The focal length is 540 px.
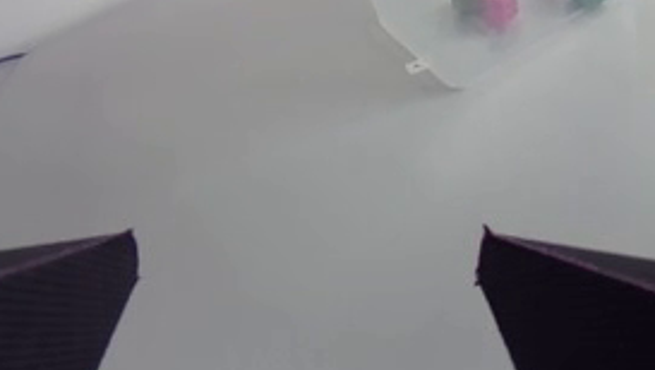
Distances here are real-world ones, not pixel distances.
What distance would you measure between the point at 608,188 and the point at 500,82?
134 millimetres

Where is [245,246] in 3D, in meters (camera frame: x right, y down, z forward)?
(-0.057, 0.044, 0.381)

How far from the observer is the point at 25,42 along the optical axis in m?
0.718

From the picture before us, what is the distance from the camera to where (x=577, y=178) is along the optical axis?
342 mm

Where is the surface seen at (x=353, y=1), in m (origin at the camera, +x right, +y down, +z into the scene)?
(0.029, -0.195, 0.556)

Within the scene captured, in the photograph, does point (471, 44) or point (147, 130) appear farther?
point (147, 130)

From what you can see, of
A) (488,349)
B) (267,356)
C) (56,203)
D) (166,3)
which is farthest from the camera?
(166,3)

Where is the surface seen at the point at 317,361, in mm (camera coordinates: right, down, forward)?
(-5, 105, 311)

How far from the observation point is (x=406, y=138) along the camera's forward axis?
1.340ft

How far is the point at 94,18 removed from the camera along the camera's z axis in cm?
72.4

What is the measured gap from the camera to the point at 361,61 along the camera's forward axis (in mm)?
486

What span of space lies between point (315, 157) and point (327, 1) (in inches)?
9.16

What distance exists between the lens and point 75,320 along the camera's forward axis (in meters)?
0.079

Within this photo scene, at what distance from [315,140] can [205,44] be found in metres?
0.225

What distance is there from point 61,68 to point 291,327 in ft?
1.681

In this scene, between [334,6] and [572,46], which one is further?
[334,6]

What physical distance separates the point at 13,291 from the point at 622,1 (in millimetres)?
529

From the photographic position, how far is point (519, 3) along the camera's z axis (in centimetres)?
39.2

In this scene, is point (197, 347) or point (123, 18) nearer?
point (197, 347)

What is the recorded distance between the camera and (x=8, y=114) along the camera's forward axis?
0.609 m

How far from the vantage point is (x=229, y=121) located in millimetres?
479

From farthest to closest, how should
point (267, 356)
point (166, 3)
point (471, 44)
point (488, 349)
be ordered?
point (166, 3)
point (471, 44)
point (267, 356)
point (488, 349)

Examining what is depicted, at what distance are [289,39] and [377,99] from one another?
146 mm
